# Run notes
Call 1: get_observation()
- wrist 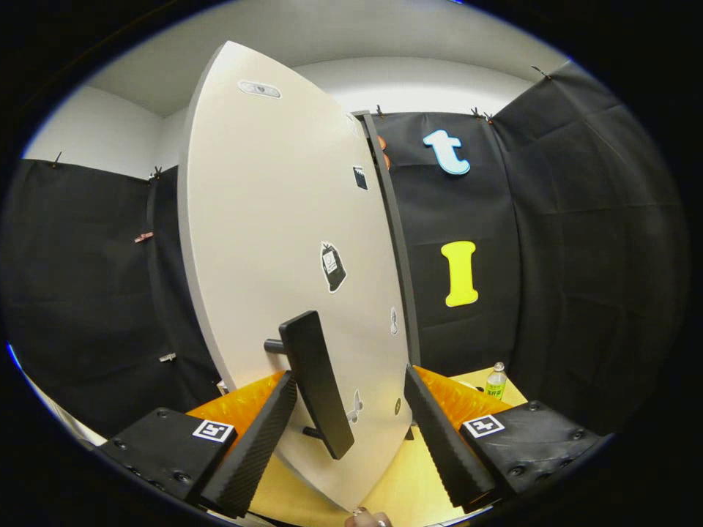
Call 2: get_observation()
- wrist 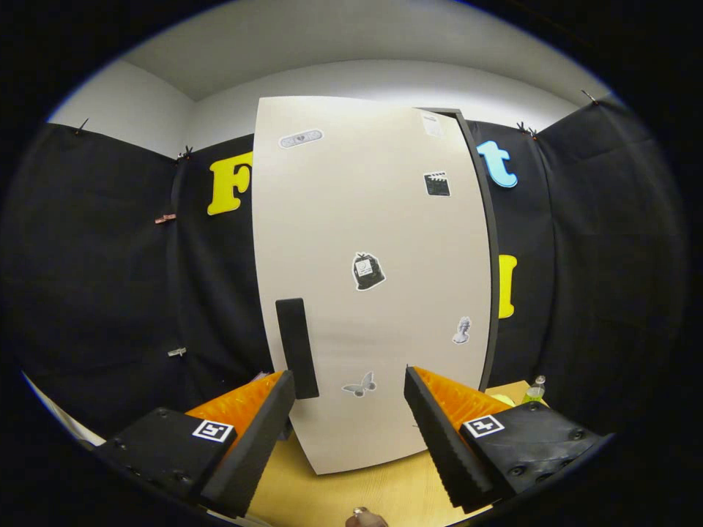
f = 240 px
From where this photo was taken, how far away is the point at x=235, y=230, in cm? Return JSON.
{"result_cm": 80.8}
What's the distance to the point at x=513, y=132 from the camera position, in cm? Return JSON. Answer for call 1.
{"result_cm": 78.1}
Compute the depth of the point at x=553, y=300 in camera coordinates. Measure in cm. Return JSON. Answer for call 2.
{"result_cm": 87.6}
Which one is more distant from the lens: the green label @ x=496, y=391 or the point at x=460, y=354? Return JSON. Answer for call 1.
{"result": "point at x=460, y=354"}
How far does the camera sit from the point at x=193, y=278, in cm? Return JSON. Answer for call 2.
{"result_cm": 79.1}
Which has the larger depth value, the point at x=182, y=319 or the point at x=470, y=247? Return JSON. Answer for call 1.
{"result": "point at x=470, y=247"}
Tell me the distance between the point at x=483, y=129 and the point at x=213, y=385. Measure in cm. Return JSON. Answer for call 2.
{"result_cm": 182.8}
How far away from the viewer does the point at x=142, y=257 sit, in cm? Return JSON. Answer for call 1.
{"result_cm": 77.9}
